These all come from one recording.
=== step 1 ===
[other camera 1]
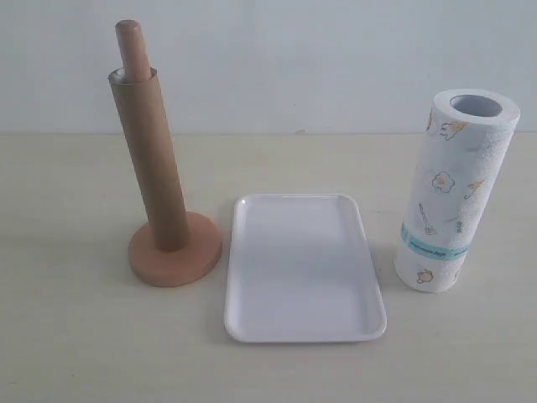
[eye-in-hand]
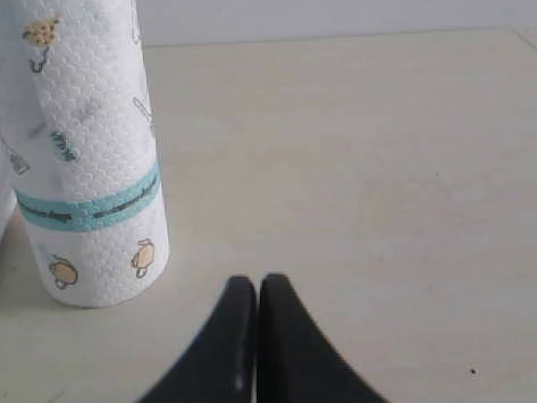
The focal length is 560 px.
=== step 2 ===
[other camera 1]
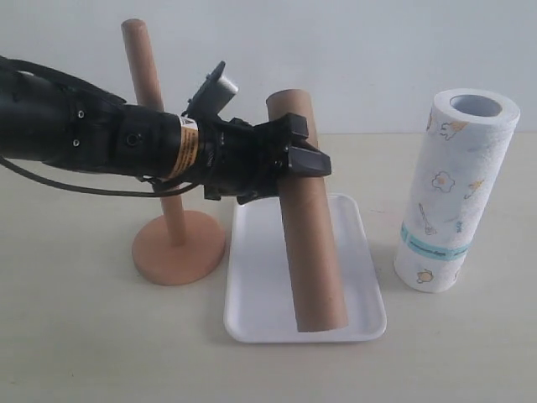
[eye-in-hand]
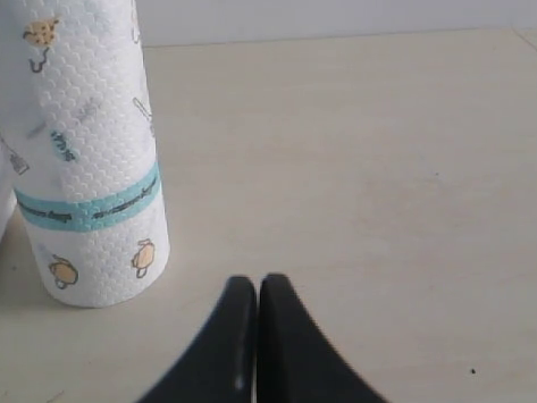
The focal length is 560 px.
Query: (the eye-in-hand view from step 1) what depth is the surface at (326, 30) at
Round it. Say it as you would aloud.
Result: Sixty-six centimetres.
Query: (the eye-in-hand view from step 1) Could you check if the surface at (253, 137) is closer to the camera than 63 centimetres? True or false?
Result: True.
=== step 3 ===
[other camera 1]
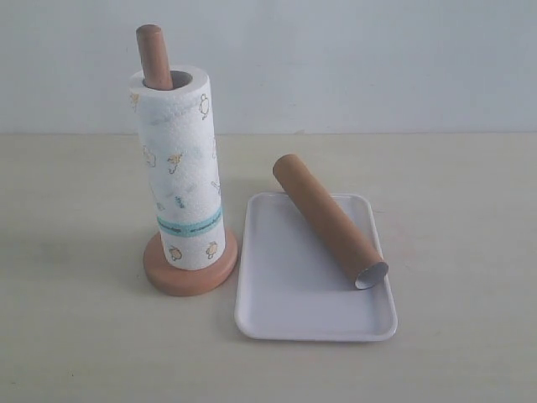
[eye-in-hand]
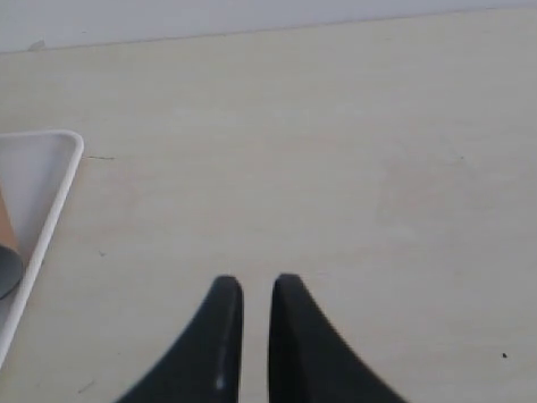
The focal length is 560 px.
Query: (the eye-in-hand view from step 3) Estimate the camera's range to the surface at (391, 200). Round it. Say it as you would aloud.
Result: Forty-one centimetres.
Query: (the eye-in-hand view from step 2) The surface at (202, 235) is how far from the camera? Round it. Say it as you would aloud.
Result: Forty centimetres.
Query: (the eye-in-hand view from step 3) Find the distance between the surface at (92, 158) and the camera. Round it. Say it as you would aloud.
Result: Forty-eight centimetres.
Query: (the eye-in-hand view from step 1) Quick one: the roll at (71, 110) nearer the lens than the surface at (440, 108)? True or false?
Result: True.
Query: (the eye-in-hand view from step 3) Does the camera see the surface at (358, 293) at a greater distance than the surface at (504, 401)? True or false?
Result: True.
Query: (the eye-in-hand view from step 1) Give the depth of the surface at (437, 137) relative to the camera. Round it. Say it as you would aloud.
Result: Forty-nine centimetres.
